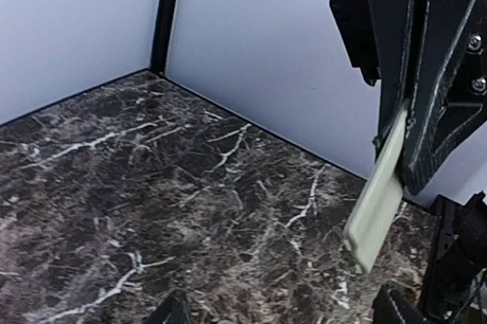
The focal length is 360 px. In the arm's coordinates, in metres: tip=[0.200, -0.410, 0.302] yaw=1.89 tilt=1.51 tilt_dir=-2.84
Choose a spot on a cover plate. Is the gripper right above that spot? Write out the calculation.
Cover plate: at (378, 208)
Where the gripper would land: below the image
Offset right in the image ≈ 0.020 m
Offset up in the image ≈ 0.018 m
Image right, in the arm's axes = (cos(yaw), sin(yaw)) = (cos(1.89), sin(1.89)) = (-0.314, 0.949)
Image up, in the arm's axes = (-sin(yaw), cos(yaw)) = (-0.949, -0.314)
Move = offset right * image right + offset up * image up = 0.020 * (-0.314, 0.949) + 0.018 * (-0.949, -0.314) = (-0.023, 0.013) m
Goal = tip + move = (0.200, -0.410) + (-0.023, 0.013) = (0.177, -0.397) m
Length of the move = sqrt((-0.023)^2 + 0.013^2) = 0.026 m
Lined up (within 0.02 m)? 0.026 >= 0.02, so no
